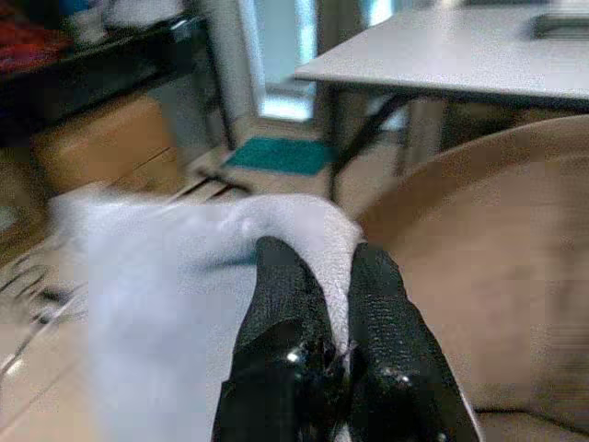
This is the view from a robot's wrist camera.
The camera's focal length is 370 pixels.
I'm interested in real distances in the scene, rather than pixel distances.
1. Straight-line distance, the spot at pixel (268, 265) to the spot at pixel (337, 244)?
Straight line: 15 millimeters.
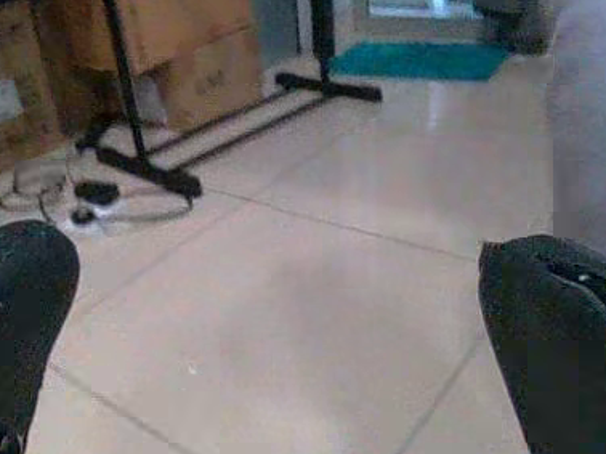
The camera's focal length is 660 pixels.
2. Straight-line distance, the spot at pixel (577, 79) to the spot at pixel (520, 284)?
Straight line: 252 millimeters.
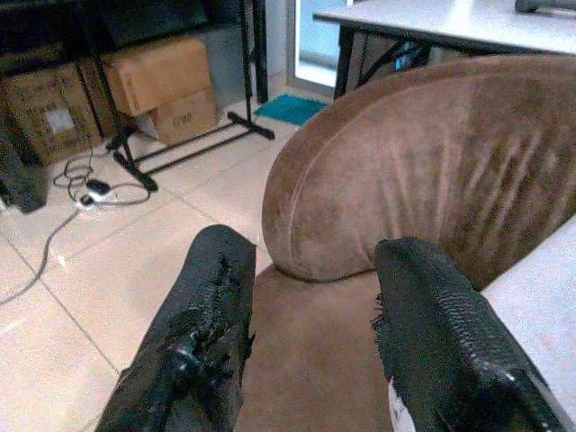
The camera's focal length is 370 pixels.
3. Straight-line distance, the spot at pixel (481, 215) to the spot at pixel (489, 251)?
Straight line: 61 millimeters.
